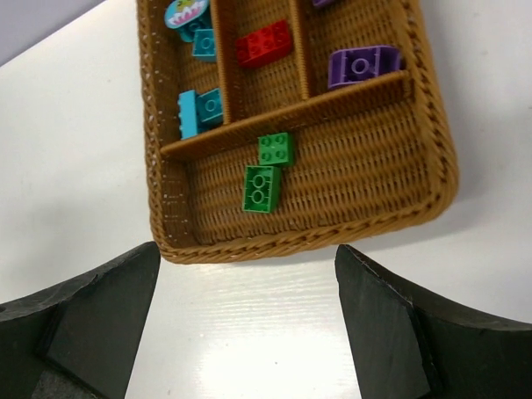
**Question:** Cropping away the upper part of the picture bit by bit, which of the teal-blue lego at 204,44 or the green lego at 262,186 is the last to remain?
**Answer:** the green lego

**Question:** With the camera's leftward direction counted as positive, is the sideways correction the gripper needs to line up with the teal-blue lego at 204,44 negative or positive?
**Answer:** positive

